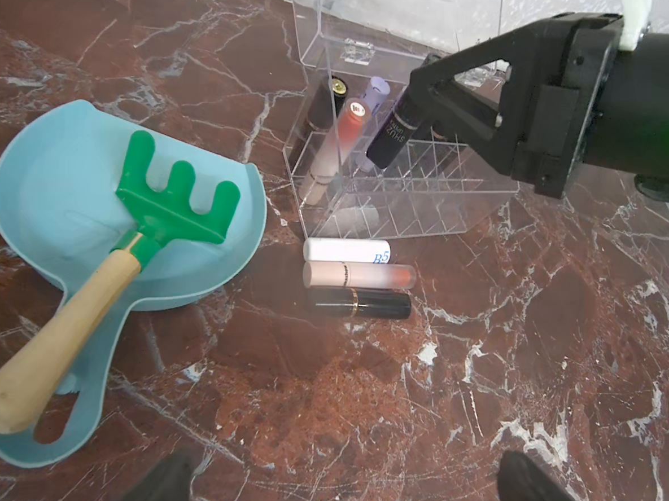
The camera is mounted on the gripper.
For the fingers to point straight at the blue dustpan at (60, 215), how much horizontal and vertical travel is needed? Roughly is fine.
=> Approximately 17 cm left and 1 cm up.
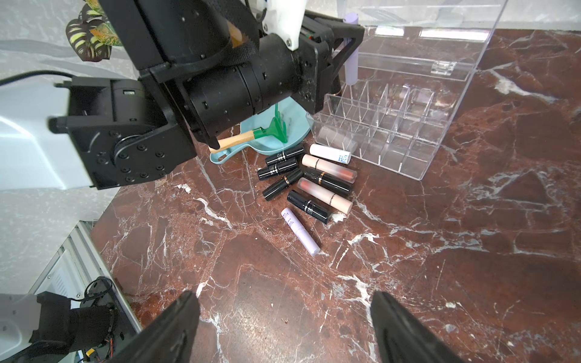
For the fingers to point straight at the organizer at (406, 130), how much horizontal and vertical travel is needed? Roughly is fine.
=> Approximately 19 cm right and 1 cm up.
